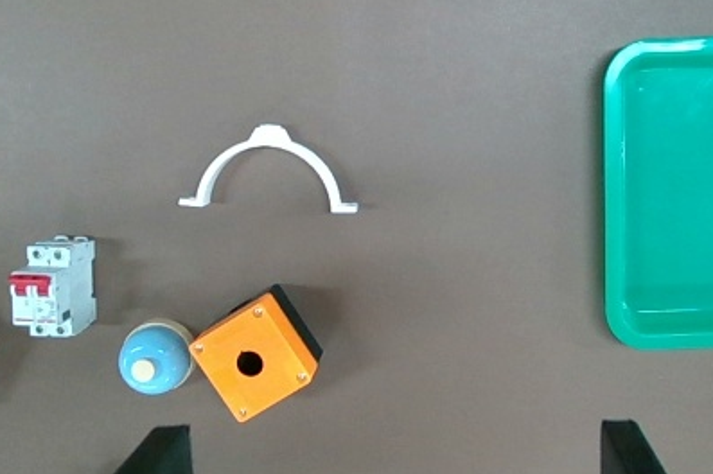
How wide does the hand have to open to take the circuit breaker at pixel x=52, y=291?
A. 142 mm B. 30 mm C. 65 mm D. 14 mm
C. 65 mm
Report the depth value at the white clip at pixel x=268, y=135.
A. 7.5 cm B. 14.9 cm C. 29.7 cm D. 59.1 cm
D. 59.1 cm
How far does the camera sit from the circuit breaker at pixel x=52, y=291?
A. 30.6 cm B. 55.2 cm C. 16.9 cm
B. 55.2 cm
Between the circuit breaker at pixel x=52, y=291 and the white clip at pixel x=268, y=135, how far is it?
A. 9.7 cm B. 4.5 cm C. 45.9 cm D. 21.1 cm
D. 21.1 cm
